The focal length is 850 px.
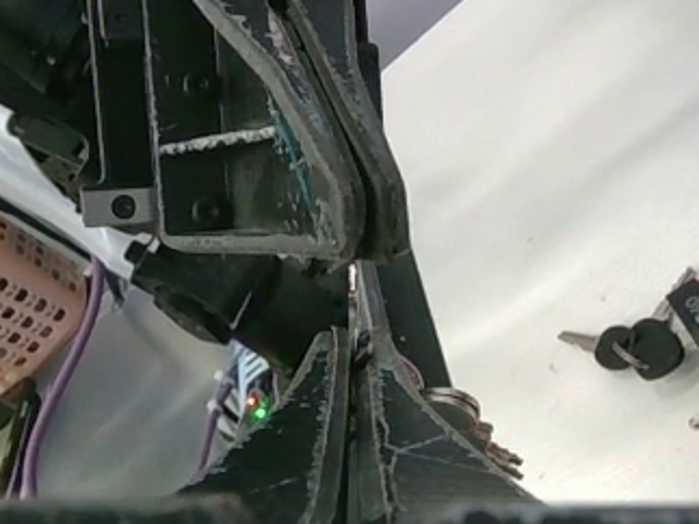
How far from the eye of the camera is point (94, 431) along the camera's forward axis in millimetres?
766

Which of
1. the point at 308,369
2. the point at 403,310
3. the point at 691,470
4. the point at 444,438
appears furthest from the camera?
the point at 403,310

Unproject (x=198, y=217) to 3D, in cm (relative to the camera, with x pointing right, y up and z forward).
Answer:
(-3.6, 1.0, 19.9)

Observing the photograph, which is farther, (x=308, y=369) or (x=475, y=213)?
(x=475, y=213)

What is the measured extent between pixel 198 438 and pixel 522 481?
1.913ft

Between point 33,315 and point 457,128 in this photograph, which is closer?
point 457,128

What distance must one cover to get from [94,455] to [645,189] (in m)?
0.52

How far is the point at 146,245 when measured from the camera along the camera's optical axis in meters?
0.48

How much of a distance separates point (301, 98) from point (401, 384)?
63mm

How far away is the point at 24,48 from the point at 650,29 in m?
0.40

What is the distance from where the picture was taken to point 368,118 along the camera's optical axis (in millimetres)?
154

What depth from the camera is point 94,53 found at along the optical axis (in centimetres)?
20.6

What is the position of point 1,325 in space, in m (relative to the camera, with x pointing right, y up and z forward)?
(-0.356, -0.065, 0.867)

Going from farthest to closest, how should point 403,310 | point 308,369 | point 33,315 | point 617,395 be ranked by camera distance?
point 33,315 > point 403,310 > point 617,395 > point 308,369

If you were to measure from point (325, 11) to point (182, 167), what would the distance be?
0.165 feet

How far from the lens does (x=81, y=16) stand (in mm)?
268

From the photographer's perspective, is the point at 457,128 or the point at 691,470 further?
the point at 457,128

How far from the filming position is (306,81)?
0.519ft

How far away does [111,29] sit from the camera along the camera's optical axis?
0.20 meters

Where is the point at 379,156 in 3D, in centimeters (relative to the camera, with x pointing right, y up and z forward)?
(0.5, 1.8, 14.7)

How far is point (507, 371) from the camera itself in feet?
1.51

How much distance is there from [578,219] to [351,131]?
0.36m

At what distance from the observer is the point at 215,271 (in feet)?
1.63
